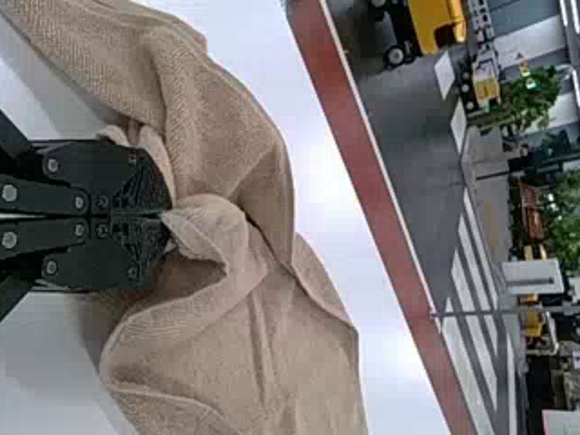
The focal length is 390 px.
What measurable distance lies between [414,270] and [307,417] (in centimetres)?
313.0

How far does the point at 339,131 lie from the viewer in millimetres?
2571

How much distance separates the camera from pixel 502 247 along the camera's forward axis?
27.875ft

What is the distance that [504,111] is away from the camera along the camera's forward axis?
300.74 inches

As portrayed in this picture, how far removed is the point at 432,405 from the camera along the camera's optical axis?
0.701 m

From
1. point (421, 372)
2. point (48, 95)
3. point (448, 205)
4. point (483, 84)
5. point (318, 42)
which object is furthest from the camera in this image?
point (483, 84)

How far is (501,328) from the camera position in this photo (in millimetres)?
6485

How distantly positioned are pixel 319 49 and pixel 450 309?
3.010 m

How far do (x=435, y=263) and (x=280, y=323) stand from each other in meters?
3.908

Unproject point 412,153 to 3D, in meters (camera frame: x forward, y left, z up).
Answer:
(4.012, -1.266, 0.666)

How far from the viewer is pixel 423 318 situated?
329.6 centimetres

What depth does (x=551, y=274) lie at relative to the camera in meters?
6.458

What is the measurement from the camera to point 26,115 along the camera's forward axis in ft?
0.861

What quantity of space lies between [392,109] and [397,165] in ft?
1.924

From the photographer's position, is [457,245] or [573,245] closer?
[457,245]

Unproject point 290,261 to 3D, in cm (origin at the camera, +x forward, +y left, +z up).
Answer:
(38.8, -0.1, -4.4)

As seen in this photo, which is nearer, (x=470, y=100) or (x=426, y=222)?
(x=426, y=222)
